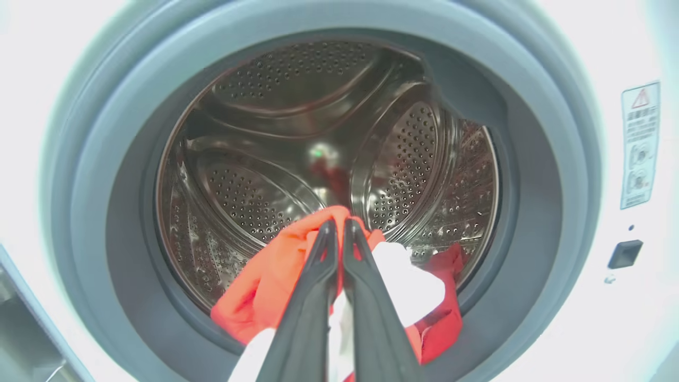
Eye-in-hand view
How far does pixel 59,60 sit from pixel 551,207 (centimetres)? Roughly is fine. 26 cm
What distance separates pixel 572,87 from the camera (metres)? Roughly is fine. I'd estimate 0.11 m.
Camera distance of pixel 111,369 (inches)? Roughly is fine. That's 7 in.
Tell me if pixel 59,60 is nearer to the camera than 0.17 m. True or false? true
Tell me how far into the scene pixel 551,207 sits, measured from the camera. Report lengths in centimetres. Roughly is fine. I'd say 15 cm.
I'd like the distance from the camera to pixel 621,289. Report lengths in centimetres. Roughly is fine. 17 cm or so.
